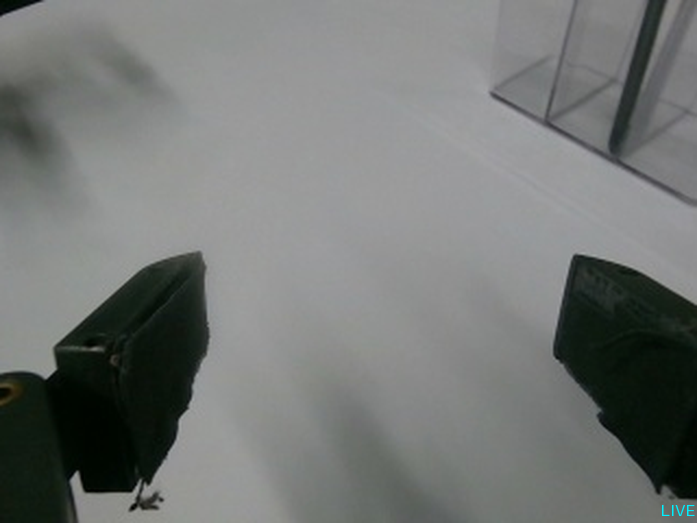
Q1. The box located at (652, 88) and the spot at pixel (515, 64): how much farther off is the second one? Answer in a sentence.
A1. Depth difference is 53 mm.

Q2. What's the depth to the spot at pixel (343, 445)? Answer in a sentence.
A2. It's about 163 mm away.

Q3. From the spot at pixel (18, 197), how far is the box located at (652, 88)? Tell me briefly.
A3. roughly 326 mm

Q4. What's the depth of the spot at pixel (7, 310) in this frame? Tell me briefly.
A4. Around 217 mm.

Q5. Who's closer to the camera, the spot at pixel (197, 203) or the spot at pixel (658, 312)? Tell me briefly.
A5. The spot at pixel (658, 312).

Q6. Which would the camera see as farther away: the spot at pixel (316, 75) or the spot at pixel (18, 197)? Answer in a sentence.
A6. That would be the spot at pixel (316, 75).

